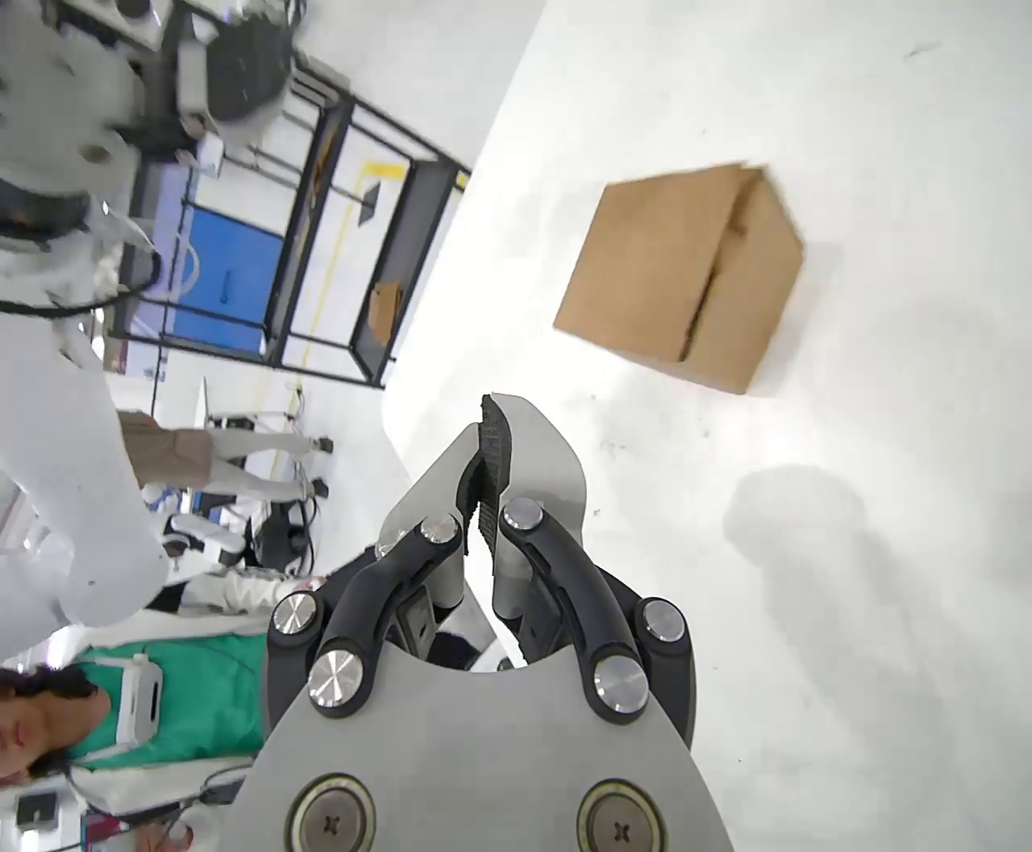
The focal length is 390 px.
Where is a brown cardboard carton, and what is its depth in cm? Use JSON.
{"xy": [682, 279], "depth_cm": 15.7}
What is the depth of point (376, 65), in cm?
272.9
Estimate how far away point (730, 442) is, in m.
0.213
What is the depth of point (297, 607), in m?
0.074
